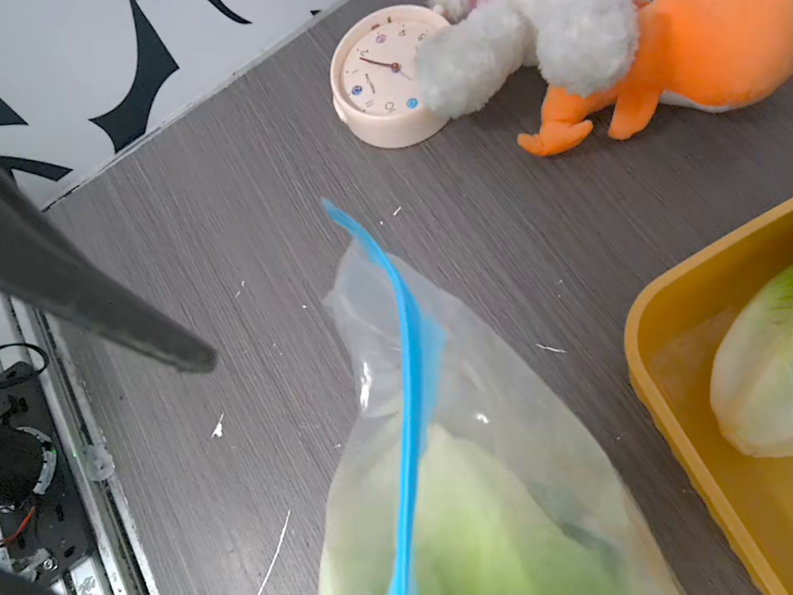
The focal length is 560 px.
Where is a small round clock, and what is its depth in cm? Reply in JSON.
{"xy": [376, 96], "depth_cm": 51.8}
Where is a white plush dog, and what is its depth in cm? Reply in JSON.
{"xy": [537, 6], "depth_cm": 44.1}
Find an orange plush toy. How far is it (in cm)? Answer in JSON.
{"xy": [731, 23], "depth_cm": 39.7}
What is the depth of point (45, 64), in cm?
56.2
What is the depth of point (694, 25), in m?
0.409
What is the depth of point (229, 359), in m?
0.507
